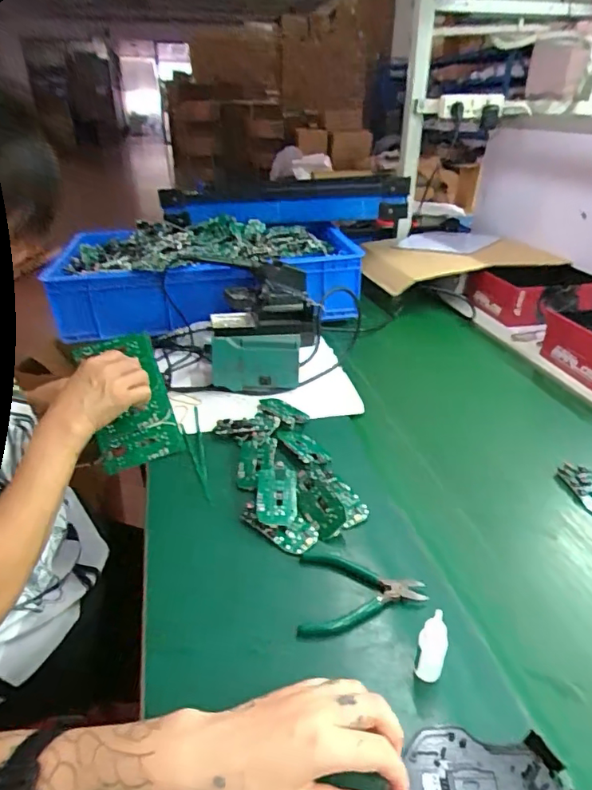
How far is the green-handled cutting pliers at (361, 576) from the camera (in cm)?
48.9
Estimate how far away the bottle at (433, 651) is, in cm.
41.0
